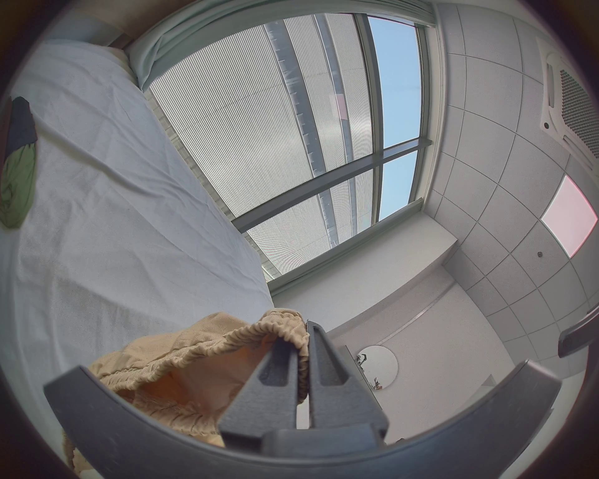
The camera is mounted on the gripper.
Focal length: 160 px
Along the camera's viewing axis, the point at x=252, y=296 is 94.1 centimetres out.
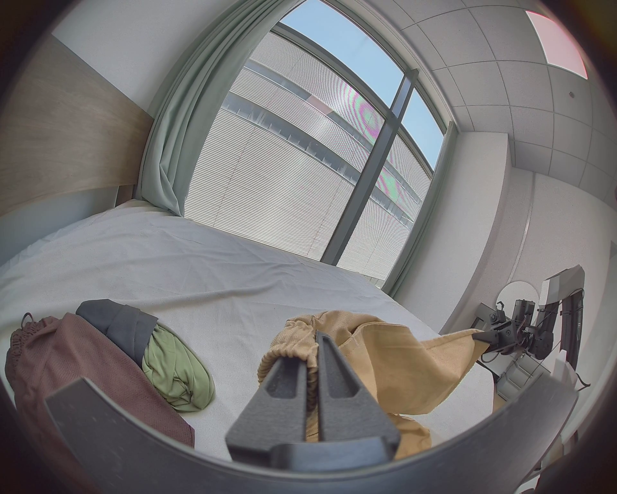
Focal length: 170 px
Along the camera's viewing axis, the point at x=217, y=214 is 102.0 centimetres out.
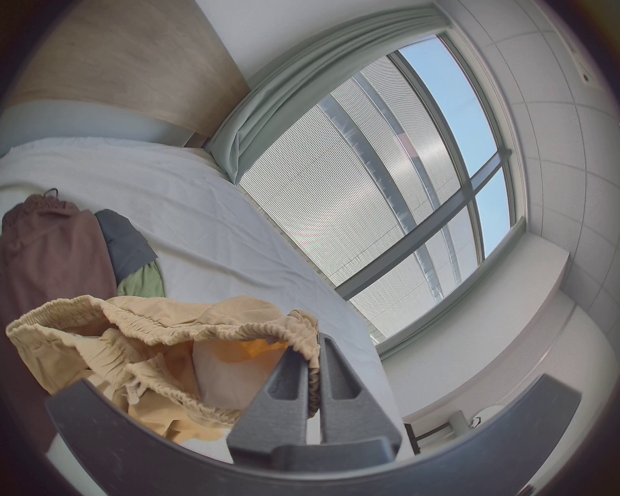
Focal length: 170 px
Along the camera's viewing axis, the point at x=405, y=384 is 131.7 centimetres out.
